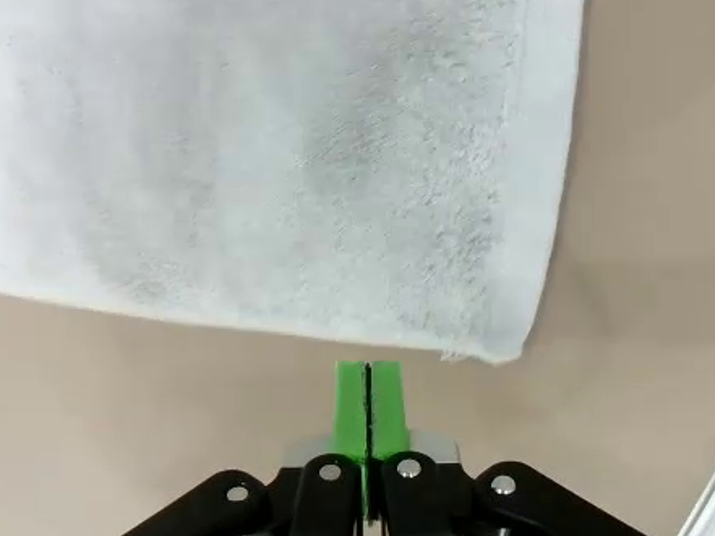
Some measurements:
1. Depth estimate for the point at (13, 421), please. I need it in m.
Estimated at 0.280 metres.
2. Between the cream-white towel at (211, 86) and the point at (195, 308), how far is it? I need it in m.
My estimate is 0.085 metres.
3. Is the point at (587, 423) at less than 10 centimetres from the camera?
Nope.
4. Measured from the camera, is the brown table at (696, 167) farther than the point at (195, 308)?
Nope.
